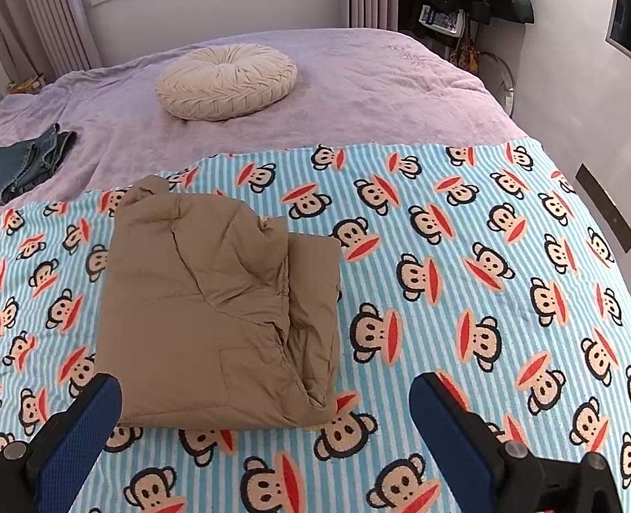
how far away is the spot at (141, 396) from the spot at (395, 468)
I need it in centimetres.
About 28.3 cm.

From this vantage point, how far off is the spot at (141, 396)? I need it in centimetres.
Roughly 29.1 cm from the viewpoint.

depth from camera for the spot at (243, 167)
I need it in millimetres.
The spot at (243, 167) sits about 631 mm away.

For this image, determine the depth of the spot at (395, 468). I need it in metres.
The spot at (395, 468) sits about 0.318 m away.

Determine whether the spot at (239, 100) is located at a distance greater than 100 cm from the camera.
Nope

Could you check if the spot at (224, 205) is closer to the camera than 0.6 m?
Yep

